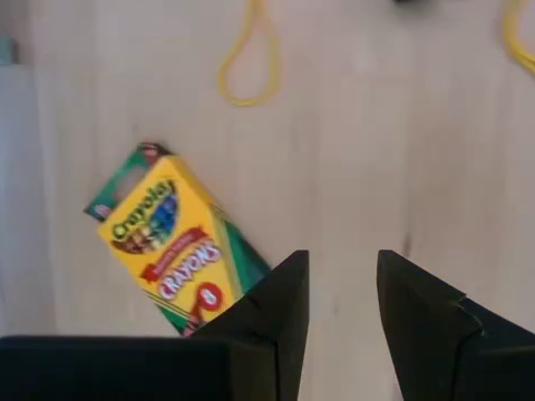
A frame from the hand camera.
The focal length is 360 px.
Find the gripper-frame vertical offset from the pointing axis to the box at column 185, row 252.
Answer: down: 4.3 centimeters
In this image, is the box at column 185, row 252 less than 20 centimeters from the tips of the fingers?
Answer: yes
